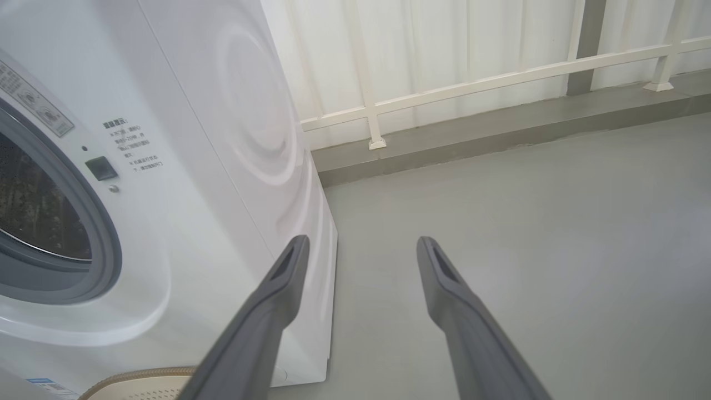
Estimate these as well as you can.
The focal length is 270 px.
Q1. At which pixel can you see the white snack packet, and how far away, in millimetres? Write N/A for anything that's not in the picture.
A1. N/A

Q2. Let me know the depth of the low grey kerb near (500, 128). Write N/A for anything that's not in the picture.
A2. Approximately 1022 millimeters

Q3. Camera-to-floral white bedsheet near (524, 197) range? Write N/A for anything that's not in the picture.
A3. N/A

